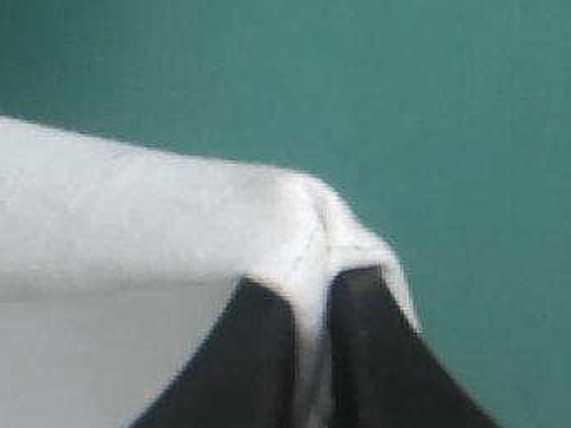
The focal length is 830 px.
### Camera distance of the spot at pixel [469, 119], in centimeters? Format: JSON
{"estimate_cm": 37.9}

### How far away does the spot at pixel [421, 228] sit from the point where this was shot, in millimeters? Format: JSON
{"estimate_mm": 365}

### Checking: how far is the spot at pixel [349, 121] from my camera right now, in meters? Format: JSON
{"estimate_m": 0.375}

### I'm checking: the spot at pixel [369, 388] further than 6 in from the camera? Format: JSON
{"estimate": false}

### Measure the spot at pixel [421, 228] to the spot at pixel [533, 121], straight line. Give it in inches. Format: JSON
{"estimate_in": 3.0}

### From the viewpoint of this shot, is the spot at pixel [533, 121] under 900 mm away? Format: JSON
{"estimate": true}

